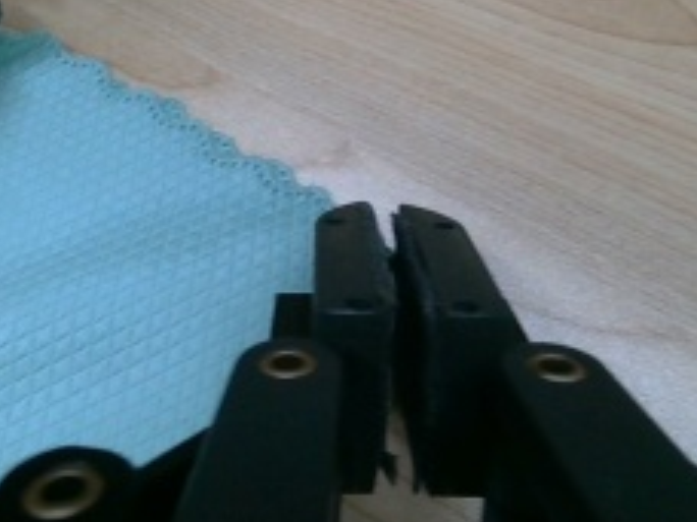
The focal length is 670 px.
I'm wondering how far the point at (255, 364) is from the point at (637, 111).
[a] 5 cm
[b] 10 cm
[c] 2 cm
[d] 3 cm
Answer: [b] 10 cm
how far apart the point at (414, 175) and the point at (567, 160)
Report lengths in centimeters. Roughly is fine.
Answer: 3 cm
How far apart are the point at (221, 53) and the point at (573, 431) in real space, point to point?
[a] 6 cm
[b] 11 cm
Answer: [b] 11 cm
